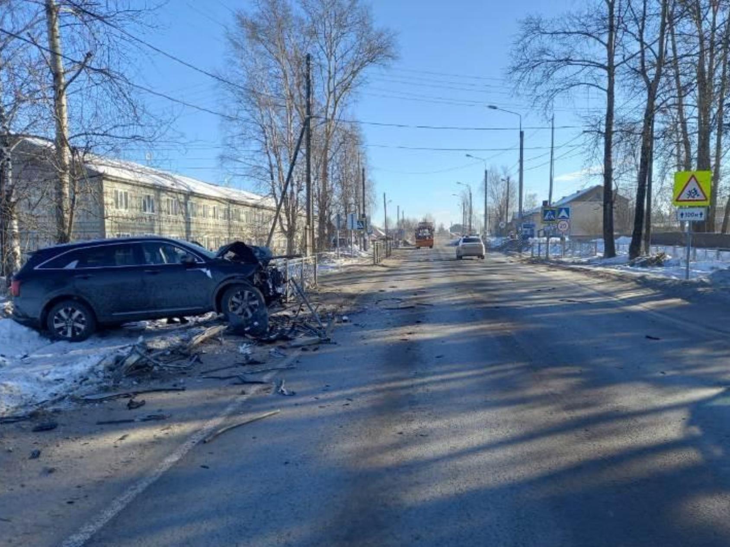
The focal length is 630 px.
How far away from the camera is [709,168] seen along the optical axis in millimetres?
26125

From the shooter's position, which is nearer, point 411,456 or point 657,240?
point 411,456

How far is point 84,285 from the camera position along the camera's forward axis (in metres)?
10.4

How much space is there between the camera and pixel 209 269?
11172 millimetres

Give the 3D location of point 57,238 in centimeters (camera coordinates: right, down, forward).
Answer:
(-747, -85, 1538)

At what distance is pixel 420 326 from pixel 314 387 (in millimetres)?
4815

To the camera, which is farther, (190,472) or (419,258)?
(419,258)

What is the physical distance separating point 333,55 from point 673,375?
34.7 meters

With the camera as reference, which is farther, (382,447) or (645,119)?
(645,119)

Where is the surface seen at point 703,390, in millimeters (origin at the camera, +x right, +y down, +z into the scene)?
(3658, 1264, 6840)

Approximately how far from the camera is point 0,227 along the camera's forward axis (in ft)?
48.6

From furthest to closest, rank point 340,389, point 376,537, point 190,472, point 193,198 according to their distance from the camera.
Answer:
point 193,198
point 340,389
point 190,472
point 376,537

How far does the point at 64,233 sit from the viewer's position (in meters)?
14.9

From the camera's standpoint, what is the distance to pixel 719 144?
2222 centimetres

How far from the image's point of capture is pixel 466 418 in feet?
19.7

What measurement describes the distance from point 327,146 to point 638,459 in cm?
3509

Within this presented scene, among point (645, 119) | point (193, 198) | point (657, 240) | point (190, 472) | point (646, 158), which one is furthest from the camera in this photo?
point (657, 240)

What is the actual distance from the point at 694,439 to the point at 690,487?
111cm

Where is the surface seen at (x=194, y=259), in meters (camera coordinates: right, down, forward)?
(-2.99, -0.25, 11.13)

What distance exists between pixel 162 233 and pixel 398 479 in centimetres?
3935

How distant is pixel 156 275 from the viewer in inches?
424

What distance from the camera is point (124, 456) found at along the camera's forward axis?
521 centimetres

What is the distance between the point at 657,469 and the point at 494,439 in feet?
4.23
